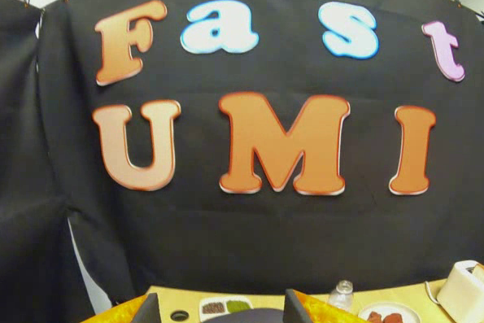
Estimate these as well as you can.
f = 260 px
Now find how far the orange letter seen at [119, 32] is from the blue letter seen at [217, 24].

336 mm.

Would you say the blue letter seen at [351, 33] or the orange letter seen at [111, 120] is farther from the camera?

The orange letter.

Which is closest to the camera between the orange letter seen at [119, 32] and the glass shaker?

The glass shaker.

